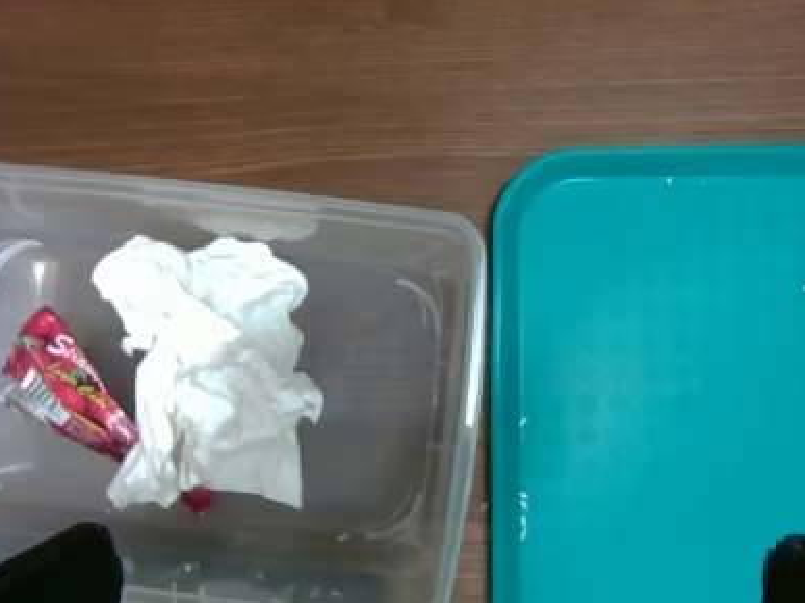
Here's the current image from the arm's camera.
Going 0.4 m along the direction the fingers point: short of the tissue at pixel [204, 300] still?
A) No
B) Yes

A)

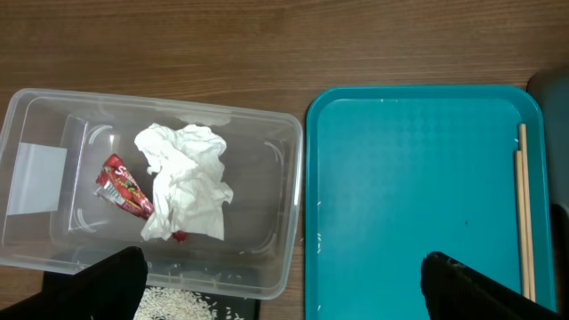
Going 0.12 m along the direction the fingers point: short of the red wrapper still?
A) No
B) Yes

B)

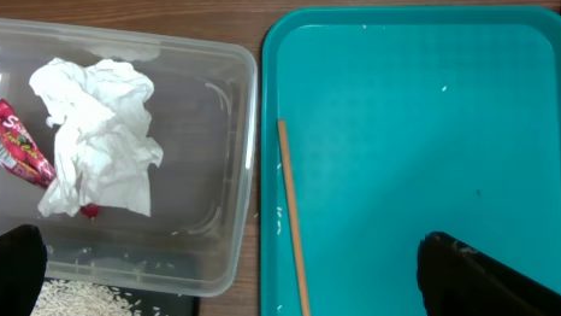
Going 0.6 m along the direction the fingers point: short of the tissue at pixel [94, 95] still?
A) Yes
B) No

B)

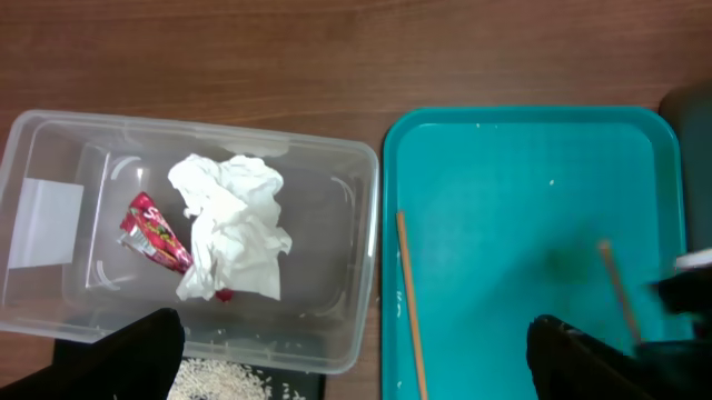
Going 0.4 m along the direction the fingers point: short of the tissue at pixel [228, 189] still?
A) No
B) Yes

A)

